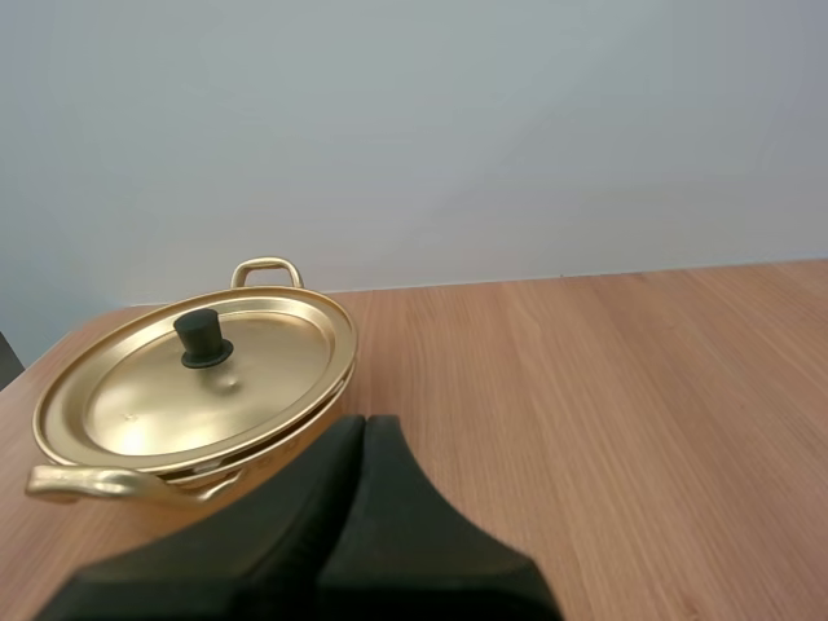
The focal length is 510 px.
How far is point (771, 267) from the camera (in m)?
0.482
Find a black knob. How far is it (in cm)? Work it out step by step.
Position in the image: (202, 337)
Endpoints: (197, 309), (210, 366)
Size in pixels = √((210 − 197)² + (366 − 309)²) = 58 px
Real size ≈ 3.1 cm
Distance = focal length × real size ÷ size in pixels = 510 × 3.1 ÷ 58 = 27.3 cm
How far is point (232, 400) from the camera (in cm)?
24.8
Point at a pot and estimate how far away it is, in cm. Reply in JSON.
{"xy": [157, 403], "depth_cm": 25.2}
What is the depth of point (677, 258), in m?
0.493
